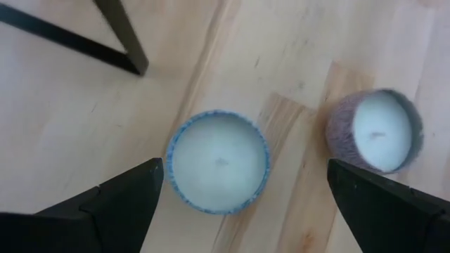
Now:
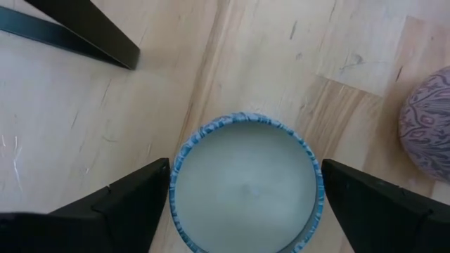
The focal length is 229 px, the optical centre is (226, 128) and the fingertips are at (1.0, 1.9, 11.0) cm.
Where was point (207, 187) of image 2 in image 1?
[193, 159]
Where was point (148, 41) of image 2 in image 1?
[155, 58]
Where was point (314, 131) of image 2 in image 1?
[269, 131]
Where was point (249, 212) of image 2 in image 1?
[221, 178]
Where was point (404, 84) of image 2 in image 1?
[330, 103]
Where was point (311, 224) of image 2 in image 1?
[261, 184]
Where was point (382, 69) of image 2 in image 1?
[316, 92]
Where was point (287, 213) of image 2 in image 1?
[246, 178]
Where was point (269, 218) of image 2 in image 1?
[234, 182]
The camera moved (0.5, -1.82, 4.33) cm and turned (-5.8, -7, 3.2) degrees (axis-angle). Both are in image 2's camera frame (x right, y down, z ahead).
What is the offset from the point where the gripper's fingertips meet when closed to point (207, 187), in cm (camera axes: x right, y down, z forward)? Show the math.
Same point in image 1: (193, 159)
Lens distortion: small
With the camera's turn undone = (193, 159) rotated by (5.8, 7, -3.2) degrees = (222, 136)
Parallax in y = 136 − 187 = -51 px
Pixels from centre = 136 − 128 = 8 px
Depth = (focal length × move down − pixels from centre × move ahead) / parallax = (229 × (-1.82) − 8 × 4.33) / (-51) = (-416.78 − 34.64) / (-51) = -451.42 / (-51) = 8.9 cm
Right of the camera = (x − centre x) × depth / focal length = (207 − 226) × 8.9 / 229 = -0.7 cm
Down from the camera = (y − centre y) × depth / focal length = (187 − 128) × 8.9 / 229 = 2.3 cm
From the fingertips = (right, down, depth) − fingertips = (-0.7, 2.3, 8.9) − (1.0, 1.9, 11.0) = (-1.7, 0.4, -2.1) cm
Would the fingertips close on that exact spot? yes
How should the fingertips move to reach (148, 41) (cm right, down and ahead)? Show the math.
Same point in image 1: (155, 58)
Lens distortion: small
With the camera's turn undone = (155, 58) rotated by (5.8, 7, -3.2) degrees = (178, 38)
Parallax in x = 178 − 148 = 30 px
Pixels from centre = 178 − 226 = -48 px
Depth = (focal length × move right − pixels from centre × move ahead) / parallax = (229 × 0.5 − (-48) × 4.33) / 30 = (114.5 − (-207.84)) / 30 = 322.34 / 30 = 10.7 cm
Right of the camera = (x − centre x) × depth / focal length = (148 − 226) × 10.7 / 229 = -3.6 cm
Down from the camera = (y − centre y) × depth / focal length = (41 − 128) × 10.7 / 229 = -4.1 cm
From the fingertips = (right, down, depth) − fingertips = (-3.6, -4.1, 10.7) − (1.0, 1.9, 11.0) = (-4.6, -6.0, -0.3) cm
Would the fingertips close on that exact spot? no
